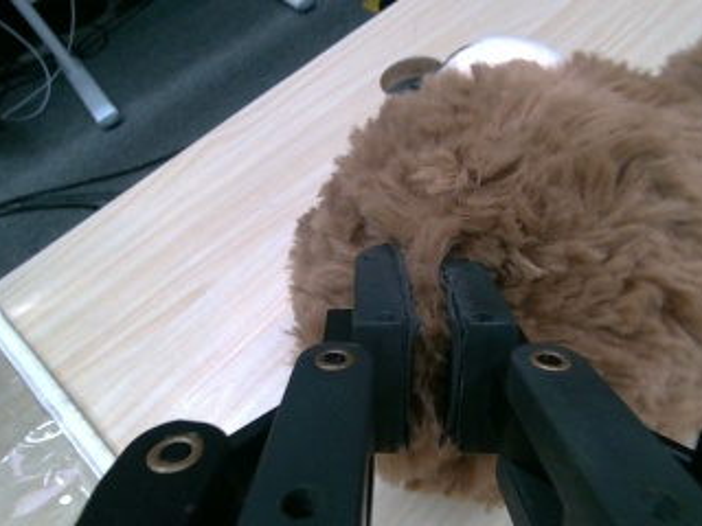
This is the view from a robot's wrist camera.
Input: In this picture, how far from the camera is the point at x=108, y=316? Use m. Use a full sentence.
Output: From the lens, the point at x=108, y=316 is about 0.287 m away.
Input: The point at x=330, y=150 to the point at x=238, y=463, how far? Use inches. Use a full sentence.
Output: The point at x=238, y=463 lies at a distance from the point at x=330, y=150 of about 11.1 in.
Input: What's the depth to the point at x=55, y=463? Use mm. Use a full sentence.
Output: The distance from the camera to the point at x=55, y=463 is 243 mm.
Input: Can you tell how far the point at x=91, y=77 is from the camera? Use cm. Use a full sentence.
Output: The distance from the camera to the point at x=91, y=77 is 159.7 cm.
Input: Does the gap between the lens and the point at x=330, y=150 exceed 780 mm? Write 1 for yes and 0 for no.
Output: 0
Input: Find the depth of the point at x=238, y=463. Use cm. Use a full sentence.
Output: The estimated depth of the point at x=238, y=463 from the camera is 6.3 cm.
